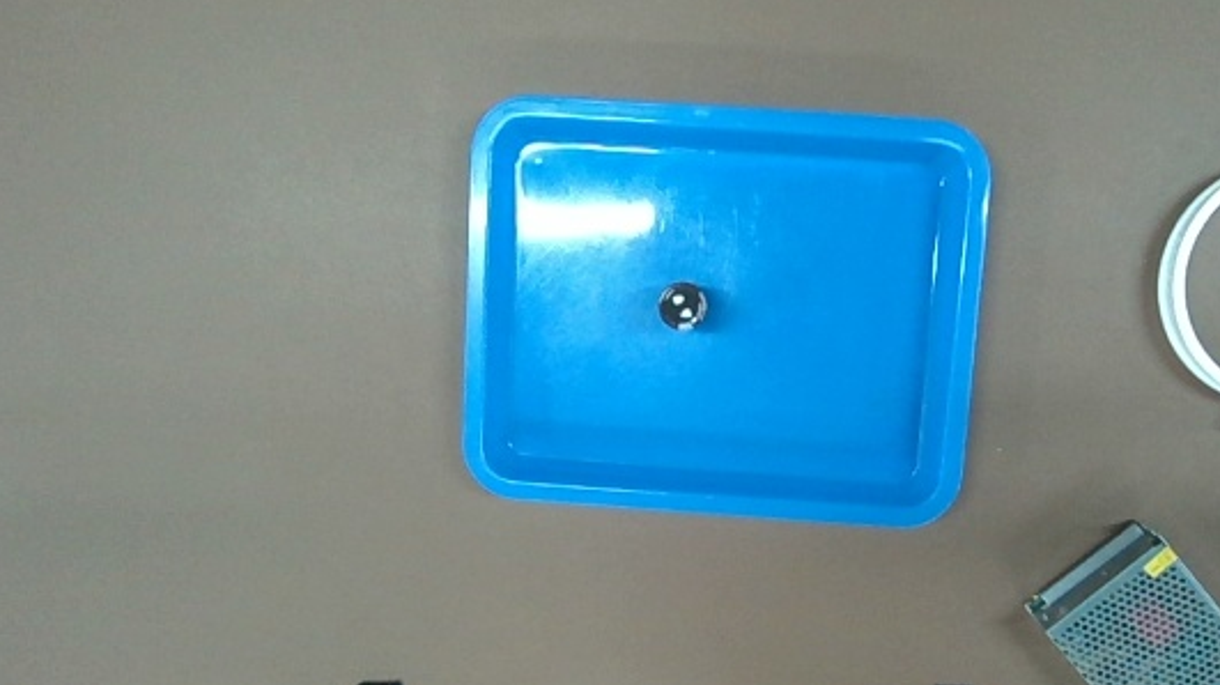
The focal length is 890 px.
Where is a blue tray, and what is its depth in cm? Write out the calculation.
Position in the image: (821, 233)
Edge pixels: (468, 291), (975, 327)
Size in the image = √((975 − 468)² + (327 − 291)²) = 508 px
Physical size ≈ 33.3 cm
Distance = focal length × physical size / size in the image = 890 × 33.3 / 508 = 58.3 cm
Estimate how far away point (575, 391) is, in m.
0.62
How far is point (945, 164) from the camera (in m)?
0.58
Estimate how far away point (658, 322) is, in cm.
61.2
